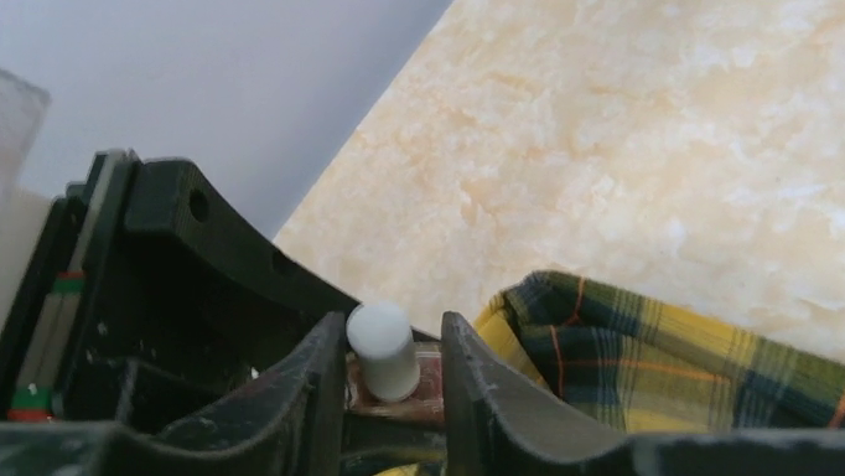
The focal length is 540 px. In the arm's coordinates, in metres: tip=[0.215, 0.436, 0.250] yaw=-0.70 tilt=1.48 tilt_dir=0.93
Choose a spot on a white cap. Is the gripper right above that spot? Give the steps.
White cap: pixel (377, 322)
Where the gripper would land: (394, 323)
Gap right in the picture ≈ 0.007 m, after correcting for the viewing angle (in raw pixels, the point is left of the landing spot)
Gap up in the picture ≈ -0.008 m
Picture right, in the arm's axes = (cos(yaw), sin(yaw)) = (cos(-0.70), sin(-0.70)) = (0.765, -0.644)
Picture up, in the arm's axes = (-sin(yaw), cos(yaw)) = (0.644, 0.765)
Move = gap right · picture right + gap up · picture up = 0.007 · (0.765, -0.644) + (-0.008) · (0.644, 0.765) = (0.000, -0.011) m
Target = tip + move = (0.215, 0.436) + (0.000, -0.011) = (0.215, 0.425) m
Distance to move = √(0.000² + (-0.011)²) = 0.011 m
Lined up (within 0.02 m)? 0.011 < 0.02, so yes
